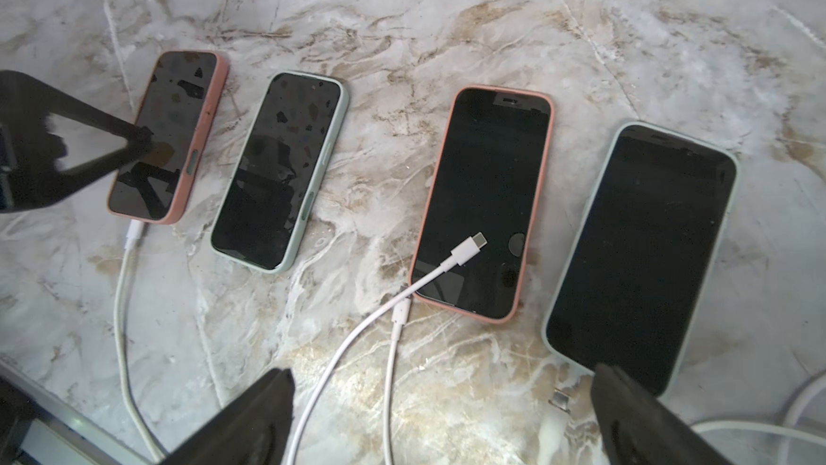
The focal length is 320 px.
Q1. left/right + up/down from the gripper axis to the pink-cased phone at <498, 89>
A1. Right: 3.6 centimetres, up: 5.3 centimetres

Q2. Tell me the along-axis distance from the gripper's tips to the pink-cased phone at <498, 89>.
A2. 17.8 centimetres

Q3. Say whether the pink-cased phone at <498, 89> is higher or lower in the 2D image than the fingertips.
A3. Higher

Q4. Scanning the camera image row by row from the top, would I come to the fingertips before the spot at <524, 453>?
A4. Yes

